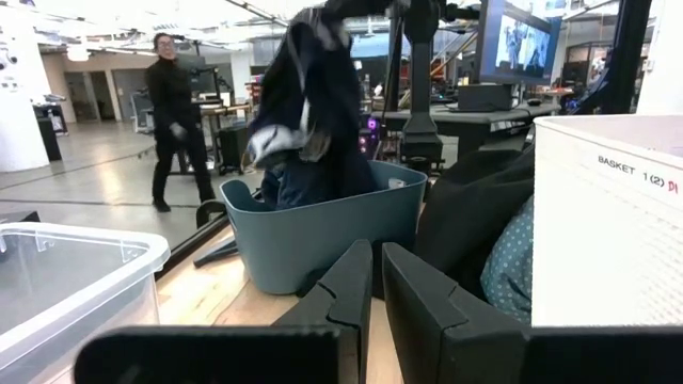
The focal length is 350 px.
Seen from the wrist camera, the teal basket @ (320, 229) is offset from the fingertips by 36 mm left.
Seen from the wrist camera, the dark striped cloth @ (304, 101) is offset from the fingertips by 56 mm left.
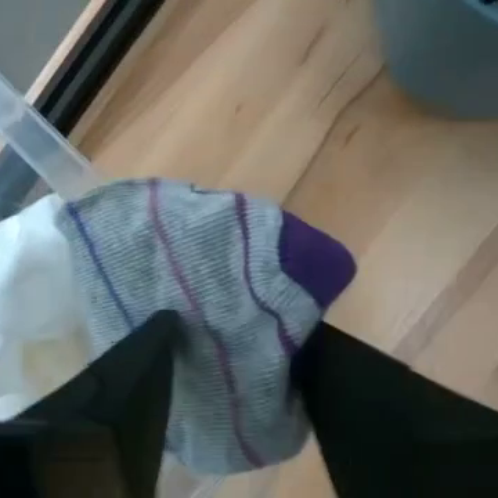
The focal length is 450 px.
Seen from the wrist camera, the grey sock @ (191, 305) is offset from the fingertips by 11 mm left.
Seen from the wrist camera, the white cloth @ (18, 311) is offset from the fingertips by 90 mm left.
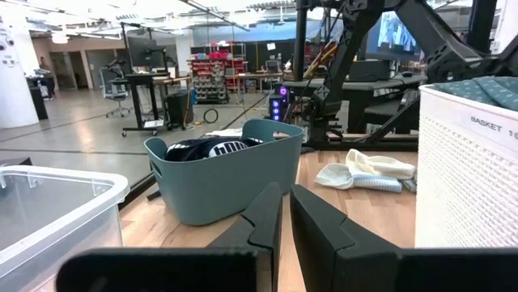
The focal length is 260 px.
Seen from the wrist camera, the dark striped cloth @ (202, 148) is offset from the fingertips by 108 mm left.
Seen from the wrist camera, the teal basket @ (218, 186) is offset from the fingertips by 69 mm left.
